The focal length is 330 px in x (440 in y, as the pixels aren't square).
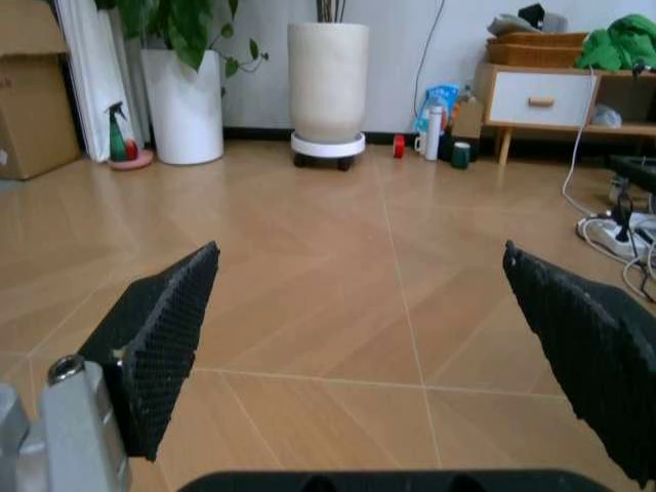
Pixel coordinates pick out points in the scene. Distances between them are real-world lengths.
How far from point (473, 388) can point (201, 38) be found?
1463mm

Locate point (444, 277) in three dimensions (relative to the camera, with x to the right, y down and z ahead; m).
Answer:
(0.337, 0.060, 0.935)

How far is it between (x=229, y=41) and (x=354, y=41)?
0.898 meters

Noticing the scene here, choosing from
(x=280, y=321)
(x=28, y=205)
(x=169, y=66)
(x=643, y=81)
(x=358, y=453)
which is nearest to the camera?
(x=358, y=453)

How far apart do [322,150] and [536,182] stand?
3.343 feet

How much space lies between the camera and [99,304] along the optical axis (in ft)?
2.663

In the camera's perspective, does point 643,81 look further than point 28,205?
Yes

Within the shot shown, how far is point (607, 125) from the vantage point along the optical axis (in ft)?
5.335

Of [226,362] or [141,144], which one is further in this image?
[141,144]

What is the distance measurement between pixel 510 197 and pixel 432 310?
0.839m

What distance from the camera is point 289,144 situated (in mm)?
2077

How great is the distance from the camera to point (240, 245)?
3.470 feet

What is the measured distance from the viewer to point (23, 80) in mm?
1412

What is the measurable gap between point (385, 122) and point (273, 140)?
0.713 metres

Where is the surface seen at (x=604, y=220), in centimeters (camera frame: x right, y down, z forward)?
(94.5, -7.1, 110.8)

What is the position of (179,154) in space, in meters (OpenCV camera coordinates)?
(-0.735, -0.360, 1.672)

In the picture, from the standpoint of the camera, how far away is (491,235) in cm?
113.4

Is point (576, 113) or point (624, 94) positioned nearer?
point (576, 113)

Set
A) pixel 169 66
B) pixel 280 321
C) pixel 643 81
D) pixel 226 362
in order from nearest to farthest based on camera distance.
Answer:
pixel 226 362 → pixel 280 321 → pixel 169 66 → pixel 643 81

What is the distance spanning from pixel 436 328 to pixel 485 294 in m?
0.204

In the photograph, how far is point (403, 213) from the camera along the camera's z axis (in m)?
1.268

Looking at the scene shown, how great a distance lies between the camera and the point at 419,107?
1.986m

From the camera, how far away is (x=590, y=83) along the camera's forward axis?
156.8 cm
